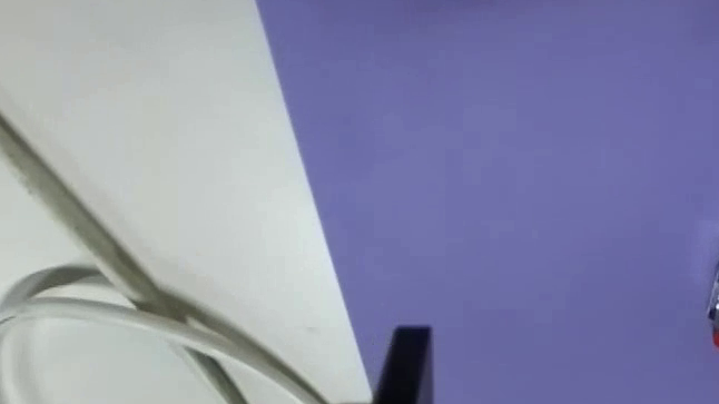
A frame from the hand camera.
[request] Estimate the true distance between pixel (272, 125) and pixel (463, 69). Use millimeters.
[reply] Best guess: 79 millimeters.
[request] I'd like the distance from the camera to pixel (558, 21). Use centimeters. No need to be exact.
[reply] It's roughly 29 centimeters from the lens.
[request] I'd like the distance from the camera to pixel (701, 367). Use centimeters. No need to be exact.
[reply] 32 centimeters from the camera.
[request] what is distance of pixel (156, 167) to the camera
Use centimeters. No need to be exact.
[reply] Roughly 35 centimeters.
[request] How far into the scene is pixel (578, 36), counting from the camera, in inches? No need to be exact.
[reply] 11 inches.
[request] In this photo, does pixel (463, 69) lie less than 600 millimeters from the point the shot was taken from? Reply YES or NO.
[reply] YES.
